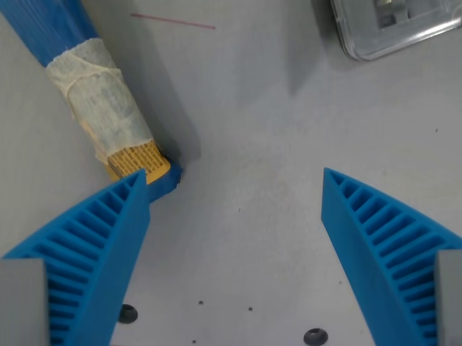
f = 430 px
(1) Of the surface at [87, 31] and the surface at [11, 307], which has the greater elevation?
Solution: It's the surface at [11, 307].
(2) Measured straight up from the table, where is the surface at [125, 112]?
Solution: It's 2.9 cm up.
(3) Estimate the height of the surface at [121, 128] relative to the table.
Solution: It's 3.1 cm up.
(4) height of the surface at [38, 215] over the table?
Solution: Its height is 0.0 cm.
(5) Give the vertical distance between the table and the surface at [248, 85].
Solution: Its height is 0.0 cm.
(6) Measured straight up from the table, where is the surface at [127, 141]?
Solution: Its height is 3.0 cm.
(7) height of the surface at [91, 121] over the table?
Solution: Its height is 3.1 cm.
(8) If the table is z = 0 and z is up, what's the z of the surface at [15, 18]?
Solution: It's 3.6 cm up.
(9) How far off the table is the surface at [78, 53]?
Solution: Its height is 3.1 cm.
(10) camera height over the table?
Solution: The camera is at 24.9 cm.
